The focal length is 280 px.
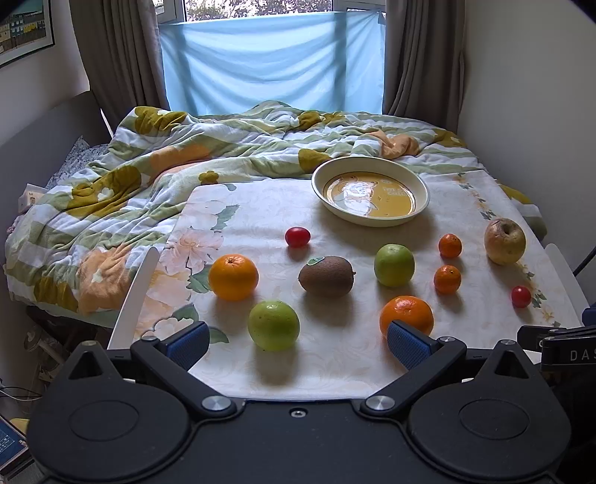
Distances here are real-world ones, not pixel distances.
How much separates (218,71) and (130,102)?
0.53 m

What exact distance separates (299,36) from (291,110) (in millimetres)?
498

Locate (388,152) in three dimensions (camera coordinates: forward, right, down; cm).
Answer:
(91.9, 32.6, -39.2)

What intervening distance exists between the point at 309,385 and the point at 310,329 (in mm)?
64

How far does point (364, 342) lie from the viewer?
281 mm

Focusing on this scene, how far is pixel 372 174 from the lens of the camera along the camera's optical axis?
497 millimetres

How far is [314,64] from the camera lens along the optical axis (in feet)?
4.17

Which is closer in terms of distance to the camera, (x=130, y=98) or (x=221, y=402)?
(x=221, y=402)

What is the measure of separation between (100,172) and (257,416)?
3.800 feet

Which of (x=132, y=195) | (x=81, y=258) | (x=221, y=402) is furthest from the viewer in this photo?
(x=132, y=195)

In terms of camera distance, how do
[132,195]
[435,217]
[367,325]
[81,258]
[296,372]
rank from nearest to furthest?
[296,372] < [367,325] < [435,217] < [81,258] < [132,195]

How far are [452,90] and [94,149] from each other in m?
1.87

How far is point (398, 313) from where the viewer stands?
25.8 cm

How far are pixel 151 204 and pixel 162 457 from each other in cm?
89.9

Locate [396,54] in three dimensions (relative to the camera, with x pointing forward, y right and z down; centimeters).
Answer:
(108.5, 51.1, -107.5)

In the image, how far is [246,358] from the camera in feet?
0.90

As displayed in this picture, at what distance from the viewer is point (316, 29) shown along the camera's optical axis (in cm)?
111.5

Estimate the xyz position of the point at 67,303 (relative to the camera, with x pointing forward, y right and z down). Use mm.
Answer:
(615, -696, 129)

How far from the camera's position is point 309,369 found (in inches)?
10.34

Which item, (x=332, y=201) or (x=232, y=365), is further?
(x=332, y=201)

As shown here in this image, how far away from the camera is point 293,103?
1433 mm

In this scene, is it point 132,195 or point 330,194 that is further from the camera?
point 132,195

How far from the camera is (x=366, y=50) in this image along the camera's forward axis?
3.934 ft
